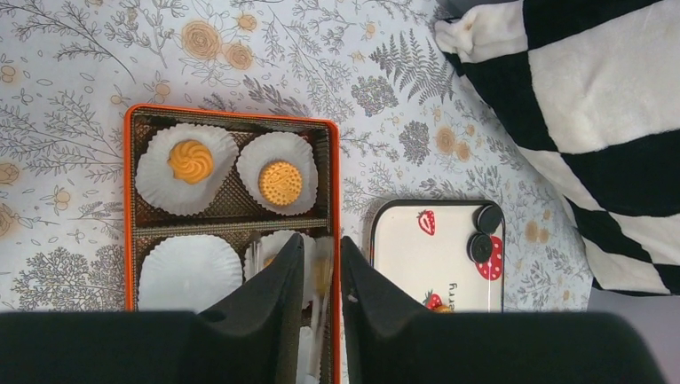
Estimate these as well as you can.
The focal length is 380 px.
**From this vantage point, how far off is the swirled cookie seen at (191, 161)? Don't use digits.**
thirty-six centimetres

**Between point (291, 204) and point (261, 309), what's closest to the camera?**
point (261, 309)

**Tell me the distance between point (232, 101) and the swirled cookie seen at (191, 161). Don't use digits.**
eight centimetres

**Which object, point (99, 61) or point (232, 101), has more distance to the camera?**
point (232, 101)

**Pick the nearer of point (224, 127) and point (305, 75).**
point (224, 127)

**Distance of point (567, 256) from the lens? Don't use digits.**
seventy-five centimetres

